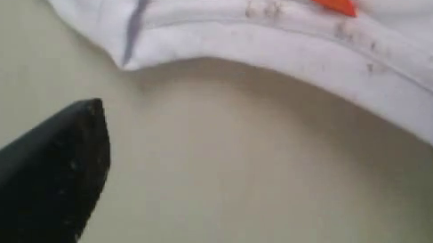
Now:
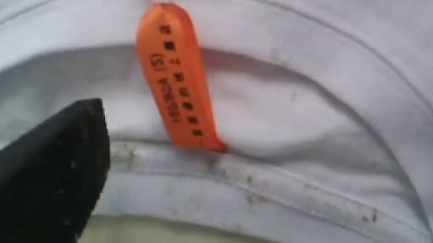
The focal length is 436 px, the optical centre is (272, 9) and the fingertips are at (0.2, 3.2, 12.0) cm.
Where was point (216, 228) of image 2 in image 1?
[334, 93]
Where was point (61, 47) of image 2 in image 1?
out of view
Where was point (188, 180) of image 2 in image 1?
[319, 41]
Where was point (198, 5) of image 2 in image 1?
out of view
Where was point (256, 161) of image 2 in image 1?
[382, 31]
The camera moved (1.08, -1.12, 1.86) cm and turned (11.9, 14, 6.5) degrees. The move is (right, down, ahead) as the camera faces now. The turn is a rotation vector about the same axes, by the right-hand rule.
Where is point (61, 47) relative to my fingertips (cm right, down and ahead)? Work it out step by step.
In image 1: out of view, so can't triangulate
Depth by eye ≈ 13.5 cm
Right of the camera = (x - centre x) × depth / focal length = (61 - 272) × 13.5 / 436 = -6.5 cm
Down from the camera = (y - centre y) × depth / focal length = (47 - 9) × 13.5 / 436 = 1.2 cm
Offset = (right, down, depth) - fingertips = (-6.5, 1.2, 13.5) - (0.2, 3.2, 12.0) = (-6.7, -2.0, 1.5) cm
Between the fingers? no
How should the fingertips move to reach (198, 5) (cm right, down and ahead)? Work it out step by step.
In image 1: out of view, so can't triangulate
Depth by eye ≈ 13.5 cm
Right of the camera = (x - centre x) × depth / focal length = (198 - 272) × 13.5 / 436 = -2.3 cm
Down from the camera = (y - centre y) × depth / focal length = (5 - 9) × 13.5 / 436 = -0.1 cm
Offset = (right, down, depth) - fingertips = (-2.3, -0.1, 13.5) - (0.2, 3.2, 12.0) = (-2.5, -3.3, 1.5) cm
Between the fingers? no
